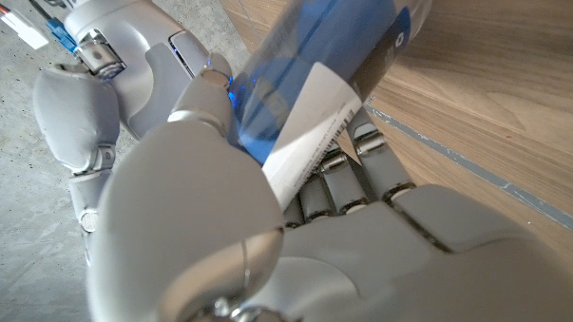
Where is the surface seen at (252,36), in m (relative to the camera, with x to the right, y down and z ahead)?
(-0.103, -0.343, 0.646)

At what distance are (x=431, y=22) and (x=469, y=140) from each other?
0.120m

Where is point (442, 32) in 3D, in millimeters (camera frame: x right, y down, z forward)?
(127, -96, 174)

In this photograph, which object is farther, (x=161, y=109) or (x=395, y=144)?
(x=395, y=144)

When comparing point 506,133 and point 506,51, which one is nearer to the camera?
point 506,51

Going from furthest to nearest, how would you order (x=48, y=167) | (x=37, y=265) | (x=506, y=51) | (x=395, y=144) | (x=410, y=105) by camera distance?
(x=37, y=265) > (x=48, y=167) > (x=395, y=144) > (x=410, y=105) > (x=506, y=51)

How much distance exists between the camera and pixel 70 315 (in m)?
1.005

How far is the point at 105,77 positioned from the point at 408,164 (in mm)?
401

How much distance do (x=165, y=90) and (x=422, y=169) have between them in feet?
1.171

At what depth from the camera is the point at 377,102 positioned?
31.6cm

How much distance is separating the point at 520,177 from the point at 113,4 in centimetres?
36.9

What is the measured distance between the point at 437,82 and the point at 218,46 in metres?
0.759

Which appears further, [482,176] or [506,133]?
[482,176]

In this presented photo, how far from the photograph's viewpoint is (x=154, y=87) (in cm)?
16.5

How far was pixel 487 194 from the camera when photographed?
24.8 cm

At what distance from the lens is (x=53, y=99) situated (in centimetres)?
13.1

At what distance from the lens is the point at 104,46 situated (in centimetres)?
15.1

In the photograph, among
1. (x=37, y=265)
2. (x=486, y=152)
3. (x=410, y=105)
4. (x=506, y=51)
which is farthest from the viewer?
(x=37, y=265)

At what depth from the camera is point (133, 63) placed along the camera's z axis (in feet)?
0.521

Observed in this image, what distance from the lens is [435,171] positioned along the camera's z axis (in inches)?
12.14

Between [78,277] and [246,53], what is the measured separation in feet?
3.799

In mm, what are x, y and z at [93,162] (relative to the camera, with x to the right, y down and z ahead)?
(-127, 1, 140)

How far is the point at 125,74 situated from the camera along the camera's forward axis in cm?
15.7
